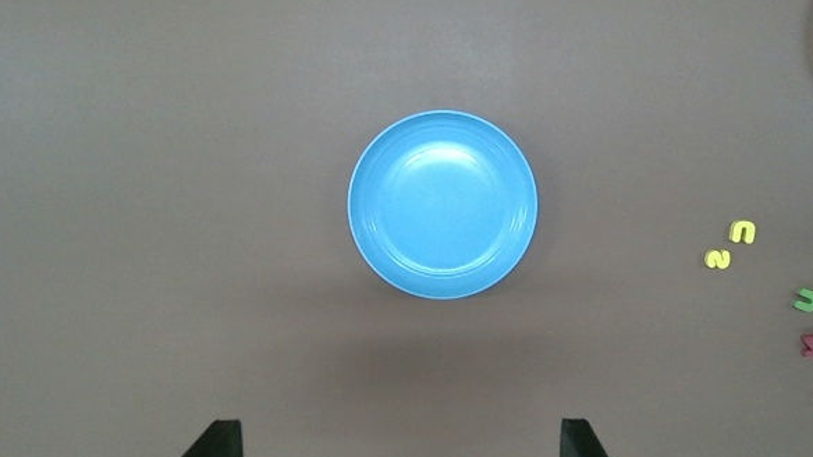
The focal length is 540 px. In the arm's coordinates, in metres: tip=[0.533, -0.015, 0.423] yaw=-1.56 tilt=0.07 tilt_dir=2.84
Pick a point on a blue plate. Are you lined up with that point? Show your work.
Blue plate: at (443, 197)
Where the gripper would land: (436, 223)
Offset right in the image ≈ 0.007 m
Offset up in the image ≈ 0.028 m
Image right, in the arm's axes = (cos(yaw), sin(yaw)) = (cos(-1.56), sin(-1.56)) = (0.011, -1.000)
Image up, in the arm's axes = (-sin(yaw), cos(yaw)) = (1.000, 0.011)
Move = offset right * image right + offset up * image up = 0.007 * (0.011, -1.000) + 0.028 * (1.000, 0.011) = (0.028, -0.007) m
New position = tip + move = (0.533, -0.015) + (0.028, -0.007) = (0.561, -0.022) m
Length of the move = sqrt(0.028^2 + (-0.007)^2) = 0.029 m
Lined up (within 0.02 m)? 0.029 >= 0.02, so no
